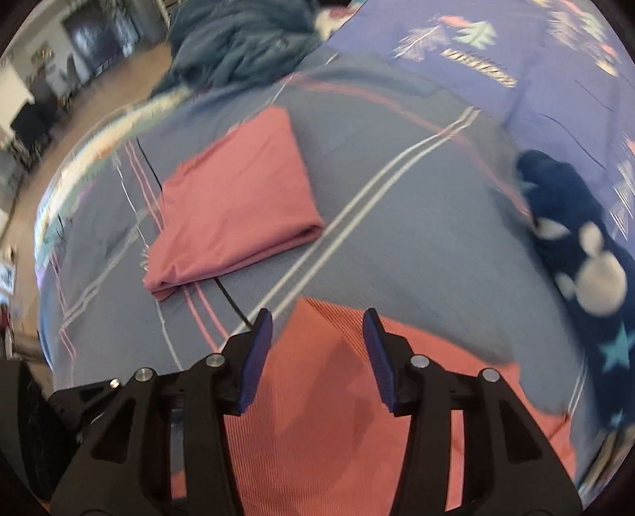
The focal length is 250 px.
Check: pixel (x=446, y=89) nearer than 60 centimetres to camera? Yes
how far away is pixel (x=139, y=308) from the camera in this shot About 21.1 centimetres
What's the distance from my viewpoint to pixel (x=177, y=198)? About 30.7 centimetres
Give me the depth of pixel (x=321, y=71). About 36.4 centimetres
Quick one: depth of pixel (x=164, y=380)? About 6.7 centimetres
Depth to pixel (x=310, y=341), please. About 15.3 centimetres
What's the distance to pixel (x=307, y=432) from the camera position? About 13.0 centimetres
